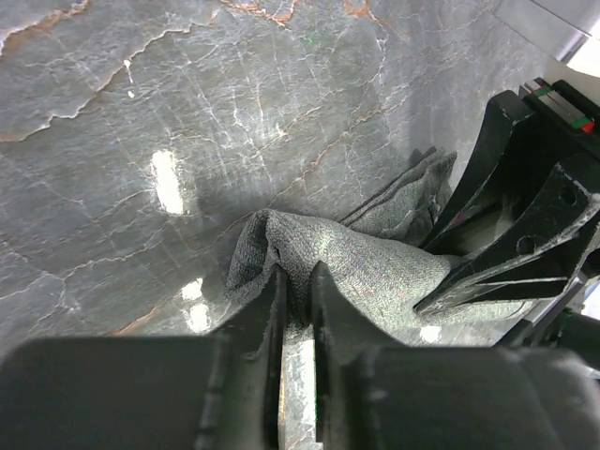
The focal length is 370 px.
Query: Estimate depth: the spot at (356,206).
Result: About 8.1in
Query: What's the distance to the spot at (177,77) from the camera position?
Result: About 5.2in
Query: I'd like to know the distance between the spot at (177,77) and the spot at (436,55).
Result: About 6.4in
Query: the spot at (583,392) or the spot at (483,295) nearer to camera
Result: The spot at (583,392)
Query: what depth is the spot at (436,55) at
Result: About 8.8in
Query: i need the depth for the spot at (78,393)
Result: About 1.2in
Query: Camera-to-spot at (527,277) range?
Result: About 7.3in
